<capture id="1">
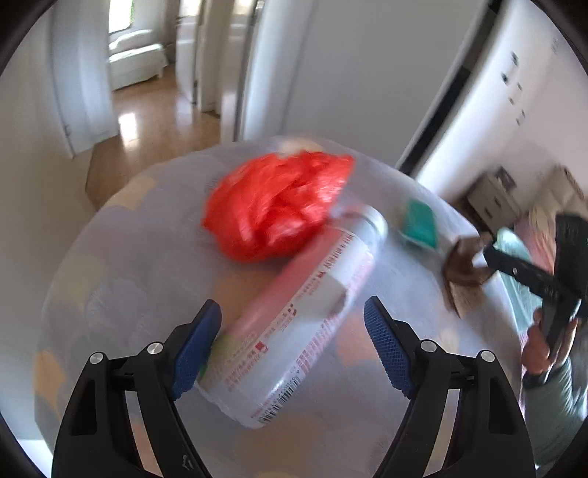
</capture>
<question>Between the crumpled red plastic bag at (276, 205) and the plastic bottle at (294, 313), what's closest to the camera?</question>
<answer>The plastic bottle, I think.</answer>
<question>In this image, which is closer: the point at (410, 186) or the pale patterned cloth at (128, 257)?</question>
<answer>That would be the pale patterned cloth at (128, 257).</answer>
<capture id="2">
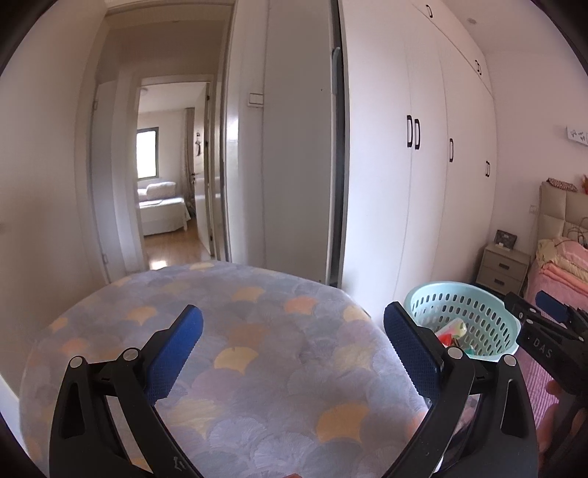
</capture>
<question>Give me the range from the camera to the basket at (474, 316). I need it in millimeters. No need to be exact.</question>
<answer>It's roughly 390mm from the lens.</answer>
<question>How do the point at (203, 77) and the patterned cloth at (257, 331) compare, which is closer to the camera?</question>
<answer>The closer one is the patterned cloth at (257, 331).</answer>
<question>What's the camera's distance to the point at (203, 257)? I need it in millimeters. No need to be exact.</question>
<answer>Somewhere near 2539mm.</answer>
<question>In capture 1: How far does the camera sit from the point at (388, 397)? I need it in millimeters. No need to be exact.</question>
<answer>I'd say 139mm.</answer>
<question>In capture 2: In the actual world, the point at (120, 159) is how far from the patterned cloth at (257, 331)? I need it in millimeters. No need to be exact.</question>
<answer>Around 2242mm.</answer>
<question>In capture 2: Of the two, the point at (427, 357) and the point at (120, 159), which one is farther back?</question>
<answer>The point at (120, 159), I'd say.</answer>
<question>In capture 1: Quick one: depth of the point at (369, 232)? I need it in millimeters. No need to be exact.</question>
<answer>The point at (369, 232) sits about 158mm away.</answer>
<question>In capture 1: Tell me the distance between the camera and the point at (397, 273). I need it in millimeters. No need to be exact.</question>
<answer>About 205mm from the camera.</answer>
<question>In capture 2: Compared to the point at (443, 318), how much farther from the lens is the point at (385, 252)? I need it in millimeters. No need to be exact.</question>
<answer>321mm behind.</answer>
